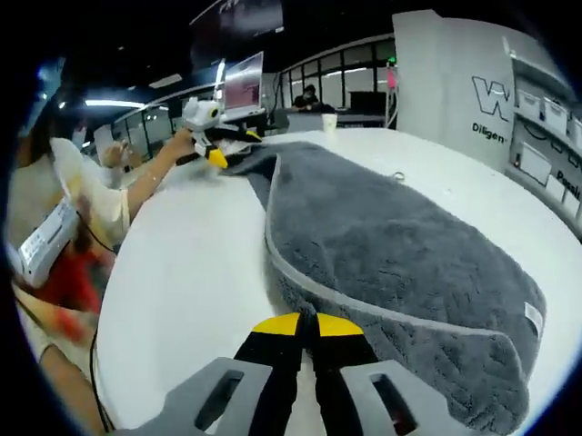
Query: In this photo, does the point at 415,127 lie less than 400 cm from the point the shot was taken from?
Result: Yes
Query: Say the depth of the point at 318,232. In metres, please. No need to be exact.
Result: 0.21 m
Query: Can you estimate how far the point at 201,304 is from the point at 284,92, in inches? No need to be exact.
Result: 277 in
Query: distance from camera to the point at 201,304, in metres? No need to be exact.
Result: 0.14 m
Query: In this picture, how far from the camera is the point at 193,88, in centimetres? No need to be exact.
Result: 364 cm
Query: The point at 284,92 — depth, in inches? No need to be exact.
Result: 212 in
